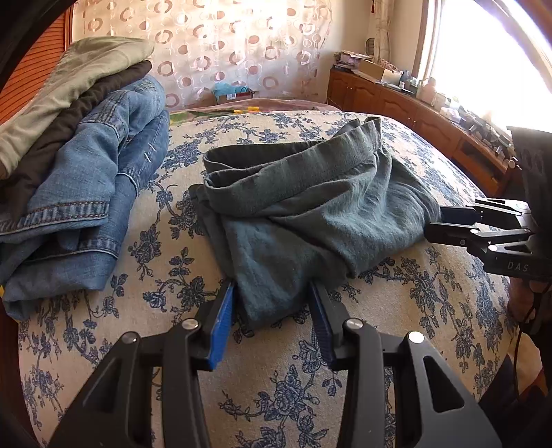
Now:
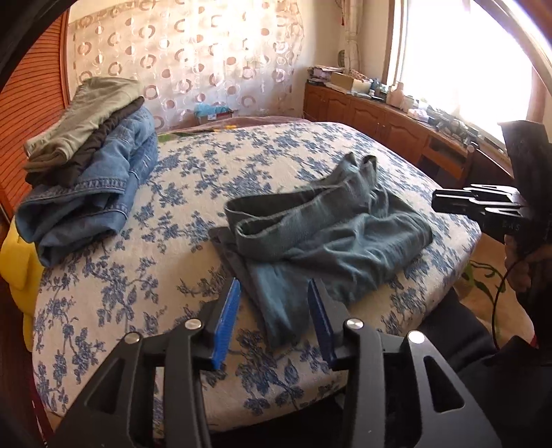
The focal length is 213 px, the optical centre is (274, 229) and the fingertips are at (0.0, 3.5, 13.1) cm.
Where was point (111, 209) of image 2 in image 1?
[88, 249]
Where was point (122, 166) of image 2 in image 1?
[102, 174]
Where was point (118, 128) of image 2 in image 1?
[102, 105]
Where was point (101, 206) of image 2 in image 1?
[70, 247]
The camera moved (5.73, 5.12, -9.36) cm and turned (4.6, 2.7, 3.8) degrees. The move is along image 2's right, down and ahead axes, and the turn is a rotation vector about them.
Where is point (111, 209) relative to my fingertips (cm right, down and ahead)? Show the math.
In image 1: (88, 249)
Lens distortion: too large to triangulate
Depth by eye ≈ 18.5 cm
Right of the camera ≈ -18.2 cm
Down from the camera ≈ -2.2 cm
Offset = (right, down, depth) - fingertips = (-18.2, -2.2, 18.5) - (0.0, 3.5, 13.1) = (-18.2, -5.7, 5.4) cm
Between the fingers? no
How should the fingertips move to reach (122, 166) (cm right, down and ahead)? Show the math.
In image 1: (102, 174)
Lens distortion: too large to triangulate
Depth by eye ≈ 18.8 cm
Right of the camera ≈ -17.2 cm
Down from the camera ≈ -7.1 cm
Offset = (right, down, depth) - fingertips = (-17.2, -7.1, 18.8) - (0.0, 3.5, 13.1) = (-17.2, -10.6, 5.7) cm
Between the fingers? no
